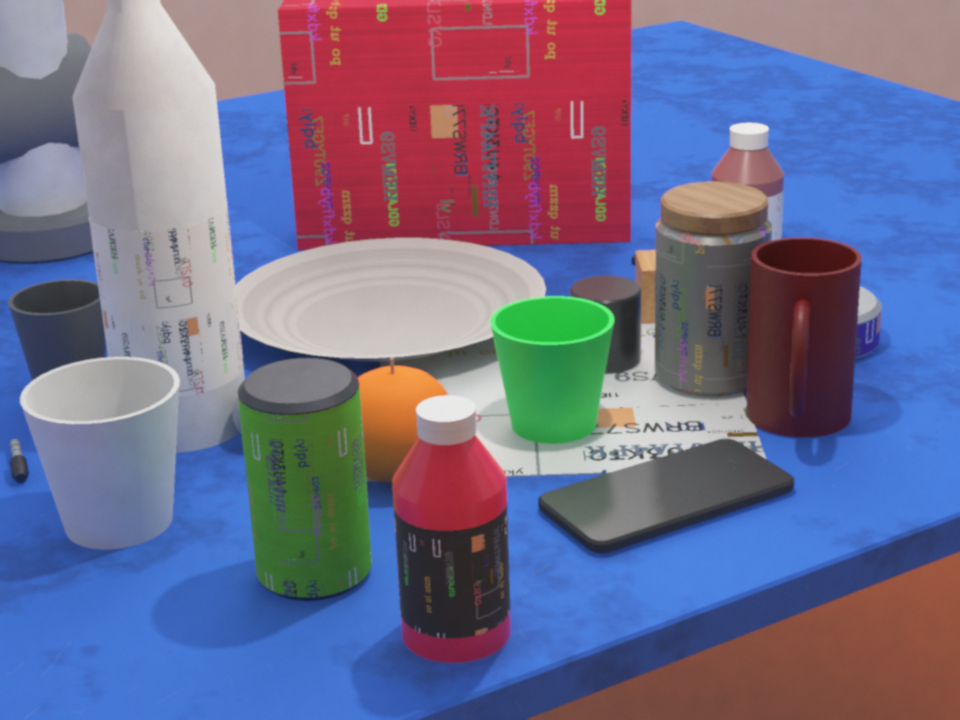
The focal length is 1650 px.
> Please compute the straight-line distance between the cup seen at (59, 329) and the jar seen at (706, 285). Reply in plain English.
Best guess: 438 mm.
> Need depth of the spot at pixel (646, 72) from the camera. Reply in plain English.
Estimated at 1951 mm.
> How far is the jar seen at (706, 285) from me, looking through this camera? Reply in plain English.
1098 mm or so.
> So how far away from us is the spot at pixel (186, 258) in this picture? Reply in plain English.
Depth: 1041 mm.
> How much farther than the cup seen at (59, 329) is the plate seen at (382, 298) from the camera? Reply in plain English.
190 mm, approximately.
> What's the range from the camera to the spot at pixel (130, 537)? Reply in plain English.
Somewhere near 977 mm.
